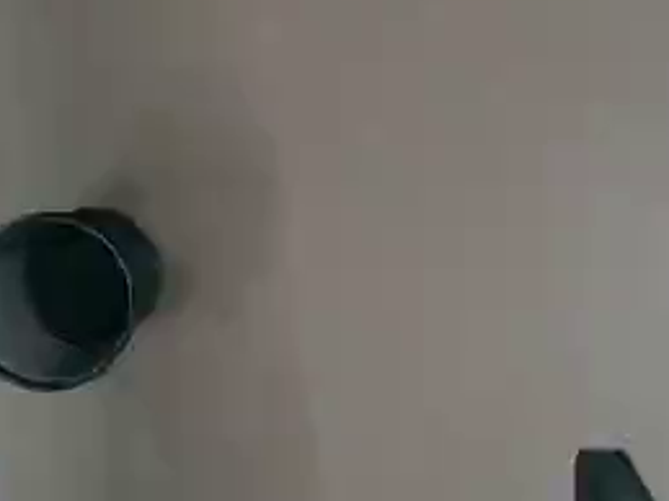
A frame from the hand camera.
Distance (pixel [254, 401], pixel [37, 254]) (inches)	6.1
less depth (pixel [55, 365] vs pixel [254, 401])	pixel [55, 365]
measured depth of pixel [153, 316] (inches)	24.0
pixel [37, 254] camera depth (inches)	22.1
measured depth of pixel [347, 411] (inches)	24.2
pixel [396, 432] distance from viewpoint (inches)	24.3
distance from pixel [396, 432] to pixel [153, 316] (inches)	6.3
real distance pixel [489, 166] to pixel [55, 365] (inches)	10.6
